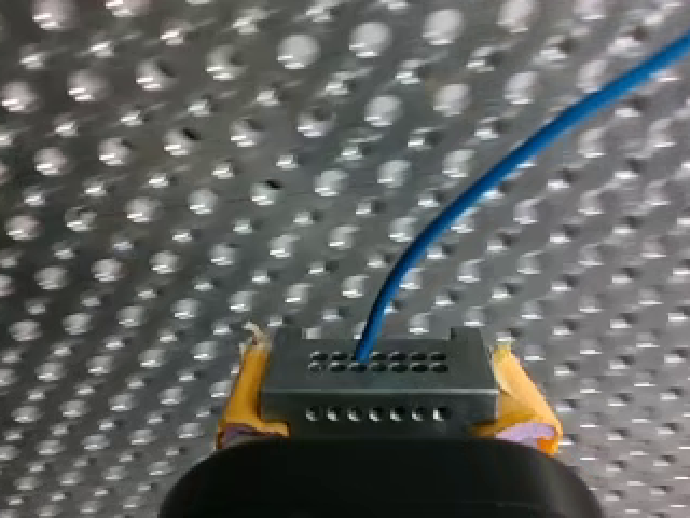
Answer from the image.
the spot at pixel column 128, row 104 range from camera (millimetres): 189
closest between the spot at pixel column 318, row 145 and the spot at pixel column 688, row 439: spot at pixel column 318, row 145
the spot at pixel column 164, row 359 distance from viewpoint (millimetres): 243
